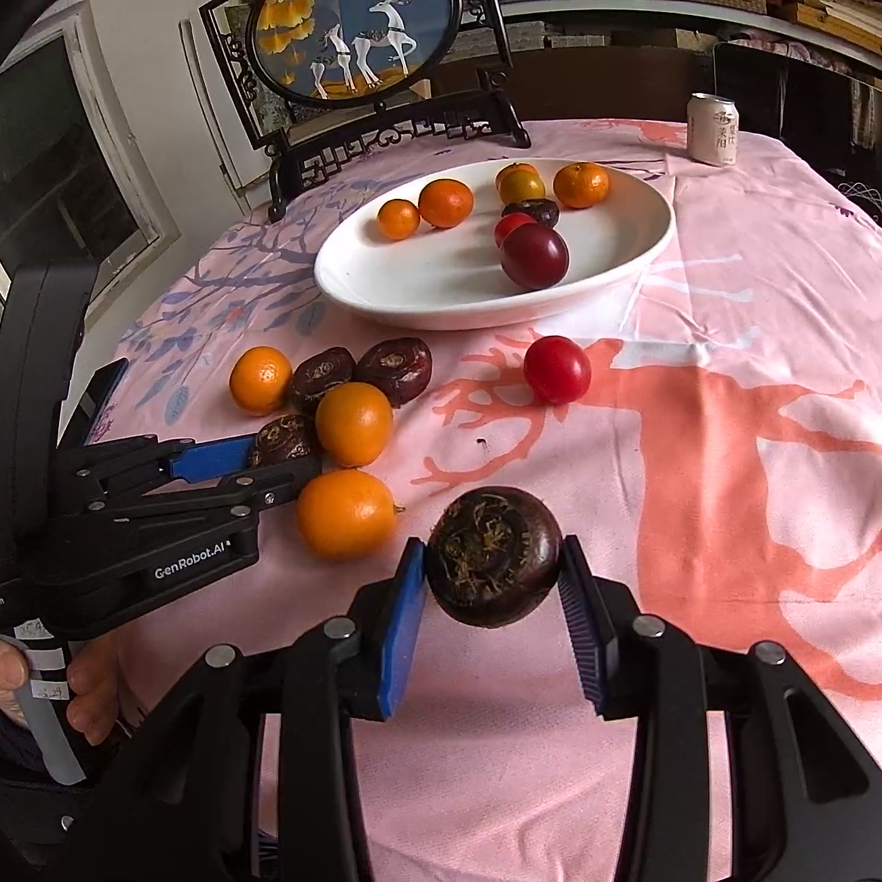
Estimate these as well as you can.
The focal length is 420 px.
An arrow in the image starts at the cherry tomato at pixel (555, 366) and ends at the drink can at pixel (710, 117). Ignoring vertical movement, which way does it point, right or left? right
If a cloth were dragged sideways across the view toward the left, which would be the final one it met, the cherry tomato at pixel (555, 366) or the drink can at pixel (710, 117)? the cherry tomato
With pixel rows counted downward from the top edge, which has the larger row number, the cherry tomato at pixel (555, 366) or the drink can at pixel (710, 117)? the cherry tomato
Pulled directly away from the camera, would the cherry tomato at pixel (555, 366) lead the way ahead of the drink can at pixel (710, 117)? no
